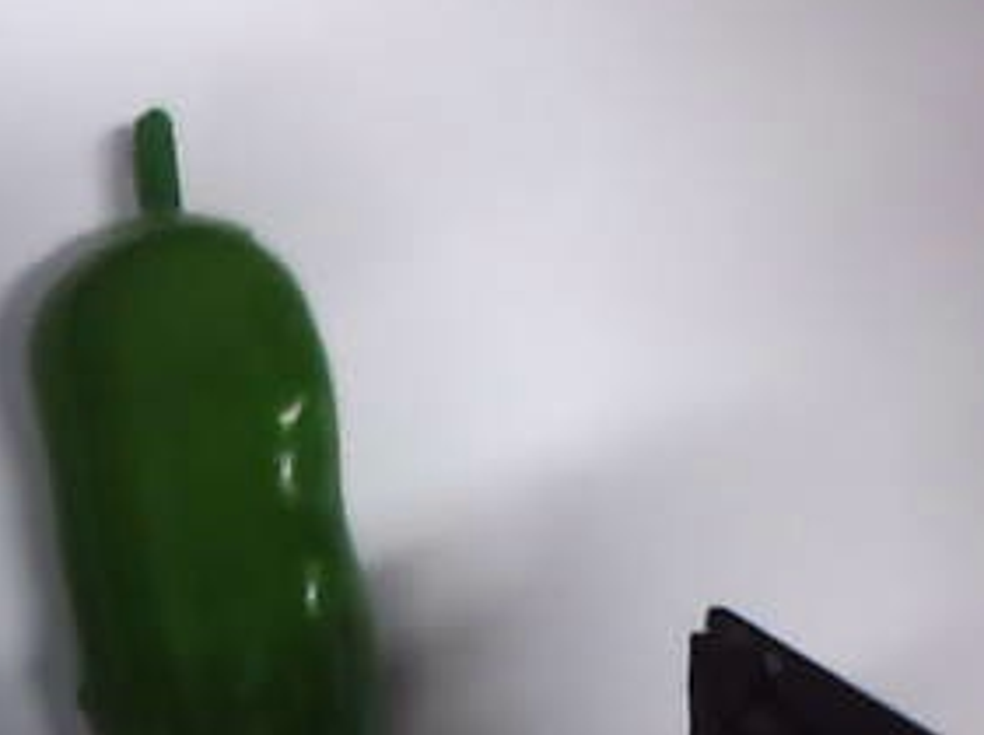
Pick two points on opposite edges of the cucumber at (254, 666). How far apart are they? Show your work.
Physical size ≈ 3.2 cm
Opposite edges: (81, 707), (371, 639)
Size in the image = √((371 - 81)² + (707 - 639)²) = 298 px
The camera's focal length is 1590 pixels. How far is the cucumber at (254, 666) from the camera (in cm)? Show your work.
Depth = focal length · physical size / size in the image = 1590 · 3.2 / 298 = 17.1 cm
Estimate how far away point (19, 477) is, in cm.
19.1
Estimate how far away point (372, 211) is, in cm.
20.9
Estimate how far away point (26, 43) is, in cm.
21.0
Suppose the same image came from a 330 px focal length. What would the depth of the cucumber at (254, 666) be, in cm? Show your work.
Depth = focal length · physical size / size in the image = 330 · 3.2 / 298 = 3.5 cm
